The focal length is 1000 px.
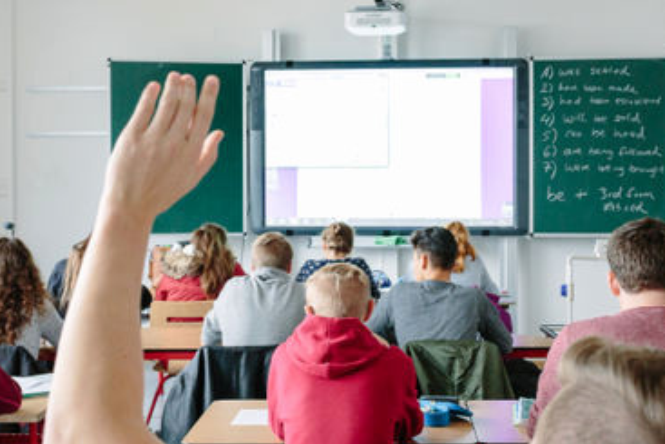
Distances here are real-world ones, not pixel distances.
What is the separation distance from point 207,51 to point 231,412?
4673 millimetres

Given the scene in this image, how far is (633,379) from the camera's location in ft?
2.30

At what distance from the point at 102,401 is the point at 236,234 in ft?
21.6

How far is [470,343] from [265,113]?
391 centimetres

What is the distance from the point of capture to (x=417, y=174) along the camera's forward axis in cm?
712

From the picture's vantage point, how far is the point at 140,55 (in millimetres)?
7338

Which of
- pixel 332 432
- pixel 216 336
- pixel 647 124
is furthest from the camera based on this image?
pixel 647 124

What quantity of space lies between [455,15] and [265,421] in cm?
489

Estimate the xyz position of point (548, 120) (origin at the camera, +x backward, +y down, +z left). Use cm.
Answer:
(-705, -71, -150)

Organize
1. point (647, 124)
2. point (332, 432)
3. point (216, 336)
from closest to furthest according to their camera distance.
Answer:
point (332, 432) → point (216, 336) → point (647, 124)

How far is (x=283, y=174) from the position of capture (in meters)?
7.16

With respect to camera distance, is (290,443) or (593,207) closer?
(290,443)

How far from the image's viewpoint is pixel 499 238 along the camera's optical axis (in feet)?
23.7

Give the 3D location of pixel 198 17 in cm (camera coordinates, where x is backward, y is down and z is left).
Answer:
(-732, -150, 99)

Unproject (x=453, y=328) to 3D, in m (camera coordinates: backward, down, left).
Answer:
(-3.88, 0.42, -0.47)

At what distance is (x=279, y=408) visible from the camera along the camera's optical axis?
2643mm

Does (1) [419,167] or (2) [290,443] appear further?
(1) [419,167]

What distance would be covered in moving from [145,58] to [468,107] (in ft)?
7.80

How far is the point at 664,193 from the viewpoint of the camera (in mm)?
7015

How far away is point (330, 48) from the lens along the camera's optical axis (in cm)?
726

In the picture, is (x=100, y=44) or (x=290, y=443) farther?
(x=100, y=44)

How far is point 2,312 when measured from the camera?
3.73 meters

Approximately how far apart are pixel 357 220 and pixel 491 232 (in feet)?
3.11
